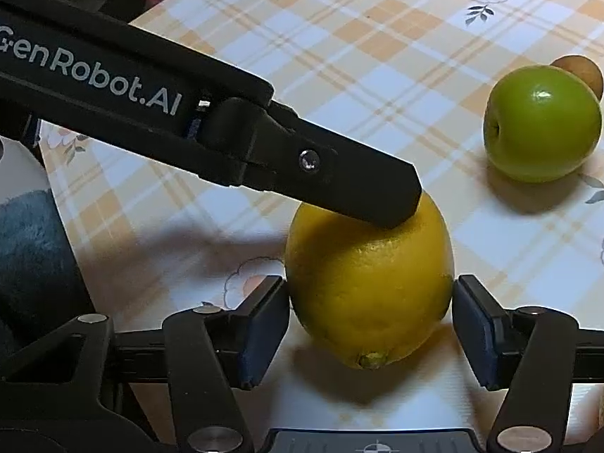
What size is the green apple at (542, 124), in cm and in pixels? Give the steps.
Real size ≈ 4.5 cm
Endpoints: (542, 65), (542, 182)
Size in pixels = 182 - 65 = 117 px
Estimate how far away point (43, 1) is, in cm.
6.8
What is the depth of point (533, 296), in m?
0.180
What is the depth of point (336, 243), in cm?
13.1
